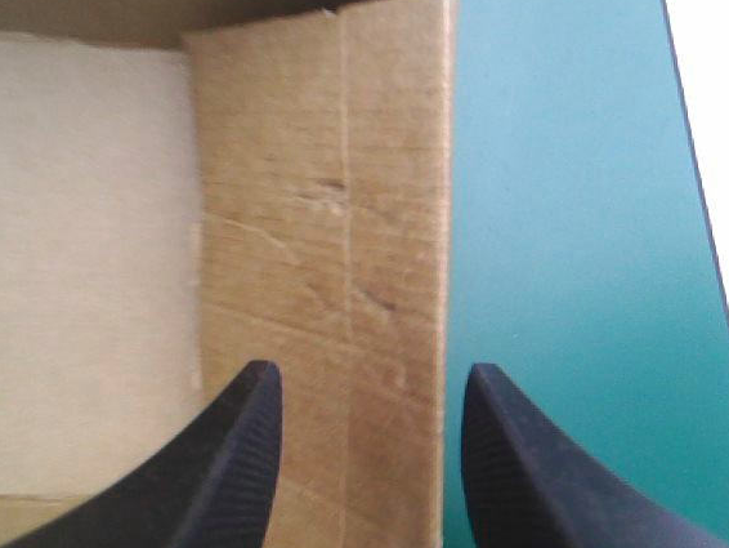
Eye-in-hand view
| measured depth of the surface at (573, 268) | 0.260 metres |
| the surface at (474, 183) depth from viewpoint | 0.252 metres |
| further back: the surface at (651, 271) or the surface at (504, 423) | the surface at (651, 271) |
